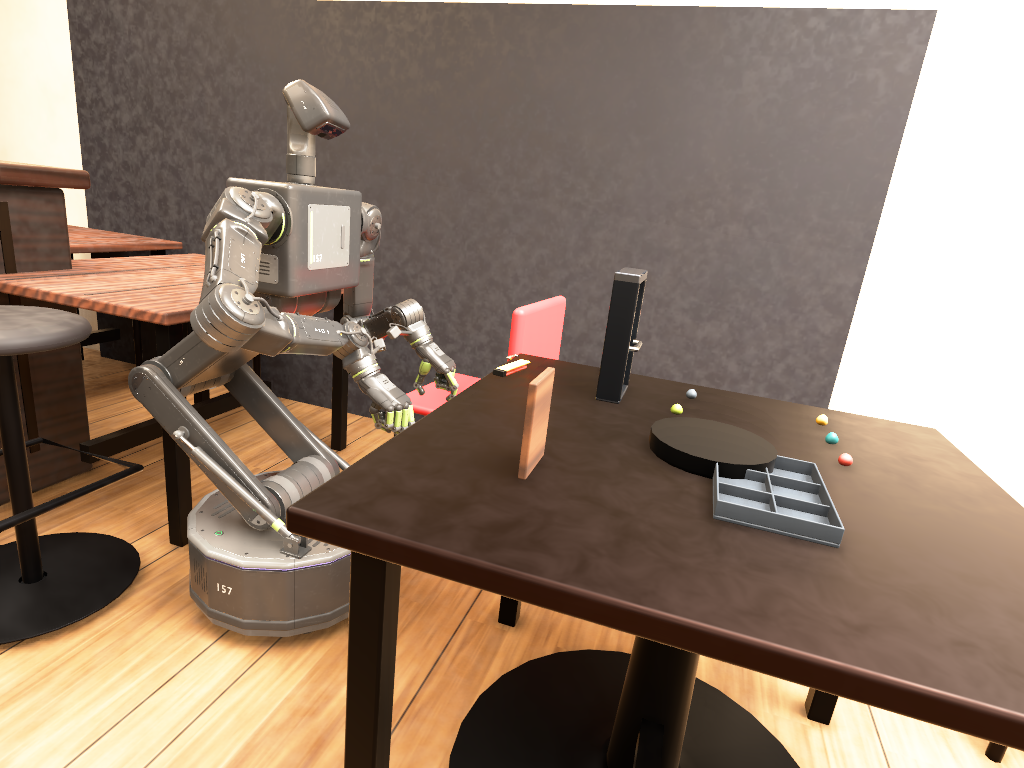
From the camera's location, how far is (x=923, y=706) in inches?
20.25

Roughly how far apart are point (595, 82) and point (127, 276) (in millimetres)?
1819

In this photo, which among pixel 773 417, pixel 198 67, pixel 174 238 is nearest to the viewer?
pixel 773 417

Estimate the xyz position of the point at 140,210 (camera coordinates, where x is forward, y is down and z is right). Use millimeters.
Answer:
(3123, -913, -1954)

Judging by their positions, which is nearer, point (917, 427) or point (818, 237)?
point (917, 427)

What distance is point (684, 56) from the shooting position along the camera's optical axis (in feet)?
7.157

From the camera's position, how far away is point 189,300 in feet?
5.599

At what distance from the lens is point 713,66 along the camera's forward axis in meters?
2.161

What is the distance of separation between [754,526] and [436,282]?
2.154 m

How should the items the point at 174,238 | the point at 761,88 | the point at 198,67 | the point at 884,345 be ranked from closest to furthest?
1. the point at 761,88
2. the point at 884,345
3. the point at 198,67
4. the point at 174,238

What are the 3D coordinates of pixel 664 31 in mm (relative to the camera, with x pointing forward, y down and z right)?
(2182, -1296, 561)

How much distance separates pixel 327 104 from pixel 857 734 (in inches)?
73.71

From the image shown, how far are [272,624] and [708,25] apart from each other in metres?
2.373

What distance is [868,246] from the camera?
2149 mm

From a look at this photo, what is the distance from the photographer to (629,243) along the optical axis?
7.882ft

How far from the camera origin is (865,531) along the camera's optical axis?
0.782 meters

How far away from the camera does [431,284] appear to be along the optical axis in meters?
2.714

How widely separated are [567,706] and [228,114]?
2.900m

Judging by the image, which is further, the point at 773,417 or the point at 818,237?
the point at 818,237

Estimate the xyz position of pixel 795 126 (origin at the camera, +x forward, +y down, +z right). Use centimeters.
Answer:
(212.8, -92.3, 101.6)

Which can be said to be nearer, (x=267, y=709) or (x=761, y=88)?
(x=267, y=709)

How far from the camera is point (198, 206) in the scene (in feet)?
9.854

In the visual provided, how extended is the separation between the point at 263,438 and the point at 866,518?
2405 mm
